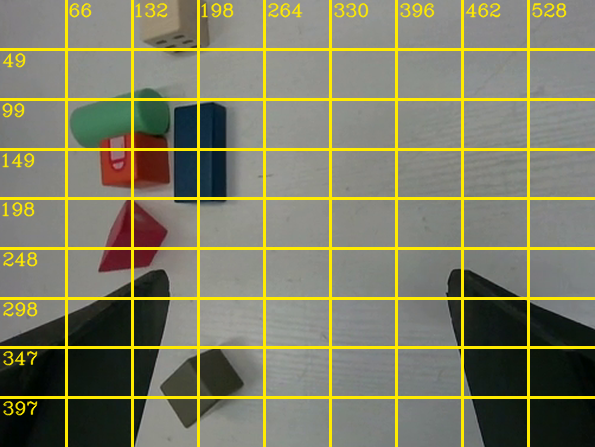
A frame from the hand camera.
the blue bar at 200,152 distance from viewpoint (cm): 28
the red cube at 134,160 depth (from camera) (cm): 28
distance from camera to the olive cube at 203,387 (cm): 26
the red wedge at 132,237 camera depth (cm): 28
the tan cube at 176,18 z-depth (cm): 27
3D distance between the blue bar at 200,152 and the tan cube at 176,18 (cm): 8
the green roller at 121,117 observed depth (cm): 28
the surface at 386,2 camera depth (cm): 24
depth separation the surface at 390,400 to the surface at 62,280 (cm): 10
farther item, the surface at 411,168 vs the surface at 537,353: surface at 411,168
